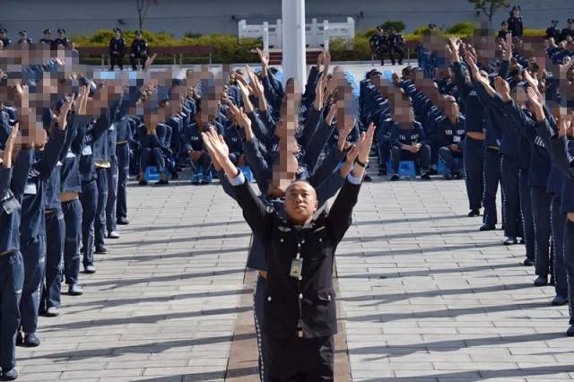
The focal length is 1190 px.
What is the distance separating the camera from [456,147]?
789 inches

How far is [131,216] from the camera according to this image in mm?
17406

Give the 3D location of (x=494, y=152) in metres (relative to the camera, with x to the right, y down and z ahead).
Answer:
(2.72, -0.50, 15.51)

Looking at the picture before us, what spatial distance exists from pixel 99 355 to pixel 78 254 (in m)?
2.42

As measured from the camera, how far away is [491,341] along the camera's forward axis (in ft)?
34.8

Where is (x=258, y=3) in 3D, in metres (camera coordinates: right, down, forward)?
(-1.53, -10.17, 64.12)

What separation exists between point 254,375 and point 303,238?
2.72m

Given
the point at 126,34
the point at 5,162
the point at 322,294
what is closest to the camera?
the point at 322,294

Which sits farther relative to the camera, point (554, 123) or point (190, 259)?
point (190, 259)

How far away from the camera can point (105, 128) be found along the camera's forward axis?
13141 mm

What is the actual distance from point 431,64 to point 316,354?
24.2 meters

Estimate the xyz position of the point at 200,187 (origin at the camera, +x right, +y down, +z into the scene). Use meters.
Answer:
(-1.46, -0.05, 19.95)

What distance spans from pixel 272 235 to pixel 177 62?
4082 cm

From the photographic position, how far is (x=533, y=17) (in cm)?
6309

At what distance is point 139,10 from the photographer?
6103 cm

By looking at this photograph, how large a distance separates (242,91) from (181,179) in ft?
30.8

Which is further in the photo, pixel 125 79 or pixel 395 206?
pixel 395 206

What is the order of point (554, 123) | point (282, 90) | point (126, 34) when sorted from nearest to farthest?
point (554, 123), point (282, 90), point (126, 34)

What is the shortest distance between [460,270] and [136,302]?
3726mm

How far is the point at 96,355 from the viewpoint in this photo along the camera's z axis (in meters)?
10.4

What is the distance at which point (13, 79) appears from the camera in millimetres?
14961

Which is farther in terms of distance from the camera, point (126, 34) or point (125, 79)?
point (126, 34)

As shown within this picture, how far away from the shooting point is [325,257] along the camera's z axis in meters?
7.37
